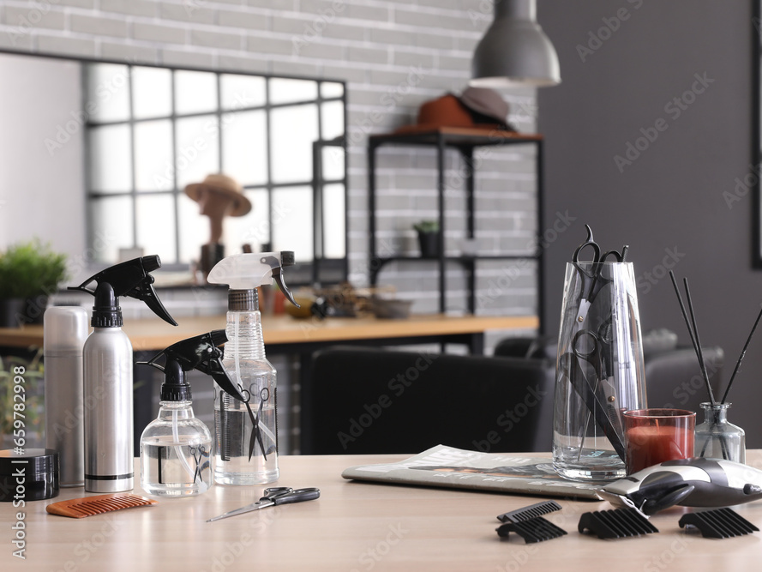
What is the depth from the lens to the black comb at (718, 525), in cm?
234.8
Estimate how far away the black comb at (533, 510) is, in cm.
239.1
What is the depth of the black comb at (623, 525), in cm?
233.6
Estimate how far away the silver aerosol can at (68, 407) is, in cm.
252.7
